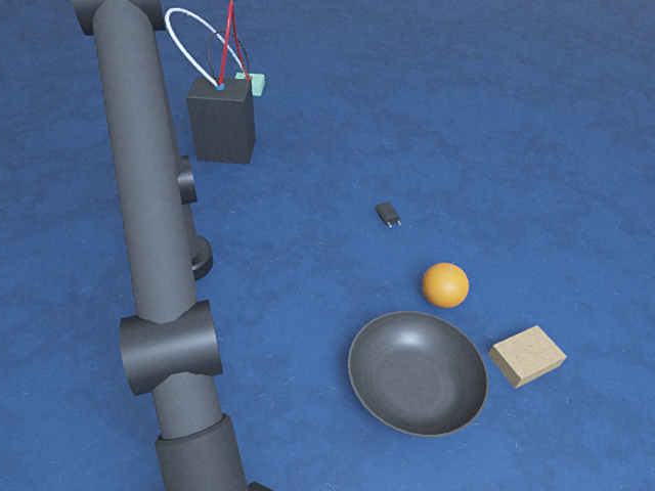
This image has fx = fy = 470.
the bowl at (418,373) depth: 65.1 centimeters
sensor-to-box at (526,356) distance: 65.3 centimeters
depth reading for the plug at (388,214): 86.1 centimeters
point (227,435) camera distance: 38.9 centimeters
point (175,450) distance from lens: 36.8 centimeters
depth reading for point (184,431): 37.5 centimeters
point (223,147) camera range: 95.3 centimeters
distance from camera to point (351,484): 55.0 centimeters
